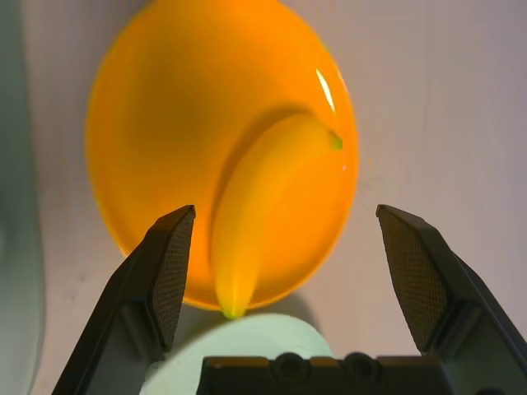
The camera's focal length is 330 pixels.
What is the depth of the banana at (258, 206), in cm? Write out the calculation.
Physical span ~ 13.2 cm
Edges: (215, 282), (312, 116)
Span in the image = sqrt((312 - 215)**2 + (282 - 116)**2) = 192 px
Depth = focal length * physical span / span in the image = 330 * 13.2 / 192 = 22.7 cm
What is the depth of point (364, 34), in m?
0.29
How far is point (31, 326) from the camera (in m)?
0.16
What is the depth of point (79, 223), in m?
0.17
